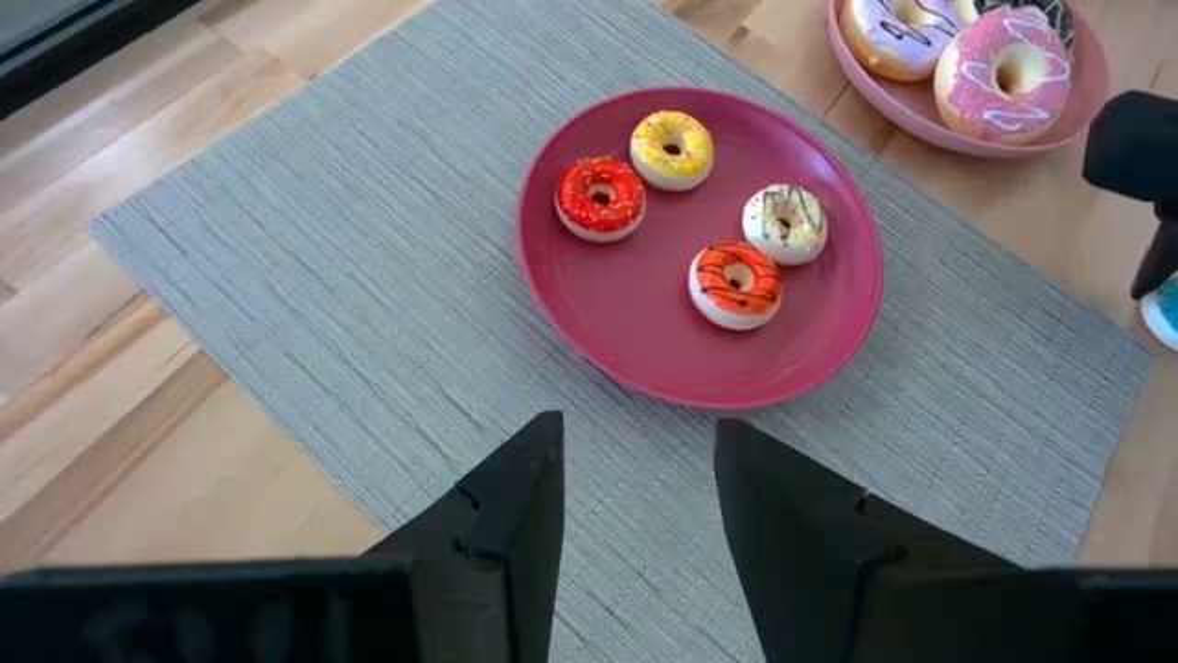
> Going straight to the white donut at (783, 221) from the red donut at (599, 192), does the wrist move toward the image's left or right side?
right
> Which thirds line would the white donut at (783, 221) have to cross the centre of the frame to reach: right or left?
left
